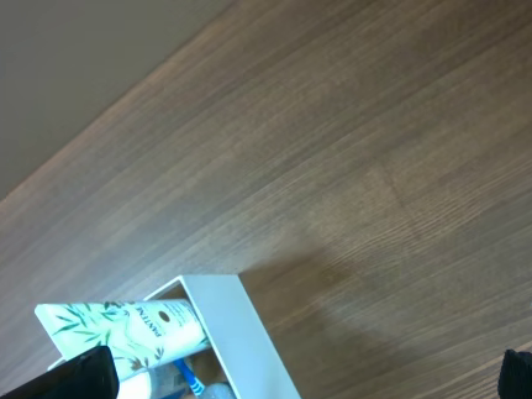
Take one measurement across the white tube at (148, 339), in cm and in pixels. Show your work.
Real span ≈ 12.3 cm
Endpoints: (53, 343), (205, 337)
Span in the image = √((205 − 53)² + (343 − 337)²) = 152 px
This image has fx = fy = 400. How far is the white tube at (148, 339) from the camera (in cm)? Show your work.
Distance = focal length × real span ÷ span in the image = 400 × 12.3 ÷ 152 = 32.4 cm
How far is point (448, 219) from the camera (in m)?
0.396
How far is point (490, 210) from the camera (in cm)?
38.5
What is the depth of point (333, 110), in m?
0.451
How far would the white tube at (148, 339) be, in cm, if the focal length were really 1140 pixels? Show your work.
Distance = focal length × real span ÷ span in the image = 1140 × 12.3 ÷ 152 = 92.2 cm
